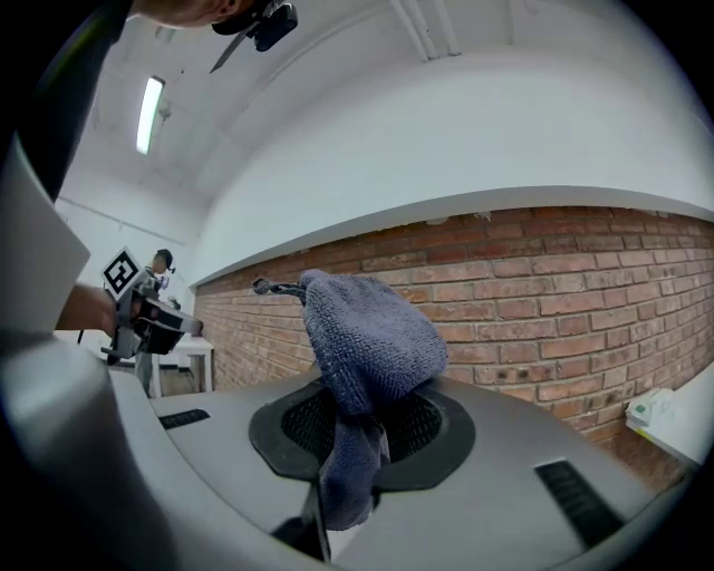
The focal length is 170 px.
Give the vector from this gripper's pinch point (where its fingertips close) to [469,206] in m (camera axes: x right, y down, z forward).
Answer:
(0.295, -0.264, 0.294)

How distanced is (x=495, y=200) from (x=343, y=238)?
513 millimetres

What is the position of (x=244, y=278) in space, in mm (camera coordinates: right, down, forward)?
(-890, -37, 1106)

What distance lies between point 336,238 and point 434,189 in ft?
1.27

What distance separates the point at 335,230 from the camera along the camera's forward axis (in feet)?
1.88

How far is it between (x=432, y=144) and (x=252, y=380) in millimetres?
1388

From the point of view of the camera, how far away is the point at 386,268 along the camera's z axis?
1.877ft

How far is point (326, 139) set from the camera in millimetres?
687

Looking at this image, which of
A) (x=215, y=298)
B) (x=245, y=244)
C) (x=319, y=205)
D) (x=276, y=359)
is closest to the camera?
(x=319, y=205)

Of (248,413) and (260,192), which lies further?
(260,192)

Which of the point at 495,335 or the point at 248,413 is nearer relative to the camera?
the point at 248,413

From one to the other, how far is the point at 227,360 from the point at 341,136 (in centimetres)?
164.8

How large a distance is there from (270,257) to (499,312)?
3.312ft

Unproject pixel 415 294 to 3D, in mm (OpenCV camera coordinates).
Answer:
(156, 36, 505)

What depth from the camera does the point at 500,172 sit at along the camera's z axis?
1.009 feet

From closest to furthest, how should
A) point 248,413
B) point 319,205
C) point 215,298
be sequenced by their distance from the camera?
point 248,413, point 319,205, point 215,298

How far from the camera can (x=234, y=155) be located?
161.8 cm

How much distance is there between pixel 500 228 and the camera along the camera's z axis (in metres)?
0.41

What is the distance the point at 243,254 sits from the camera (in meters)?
0.86

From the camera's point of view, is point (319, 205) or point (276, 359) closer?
point (319, 205)

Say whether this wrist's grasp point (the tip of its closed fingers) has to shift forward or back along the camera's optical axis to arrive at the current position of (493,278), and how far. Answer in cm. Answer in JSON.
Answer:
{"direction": "forward", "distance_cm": 29.7}

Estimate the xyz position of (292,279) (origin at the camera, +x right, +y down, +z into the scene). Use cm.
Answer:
(-35.7, -1.9, 80.4)

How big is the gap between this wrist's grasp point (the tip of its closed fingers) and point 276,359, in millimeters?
833

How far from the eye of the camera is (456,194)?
0.36m

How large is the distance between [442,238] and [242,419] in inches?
22.58

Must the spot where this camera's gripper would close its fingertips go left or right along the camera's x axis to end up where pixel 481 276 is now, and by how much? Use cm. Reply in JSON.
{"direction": "right", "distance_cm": 33.6}

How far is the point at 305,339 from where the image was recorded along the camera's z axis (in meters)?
0.68
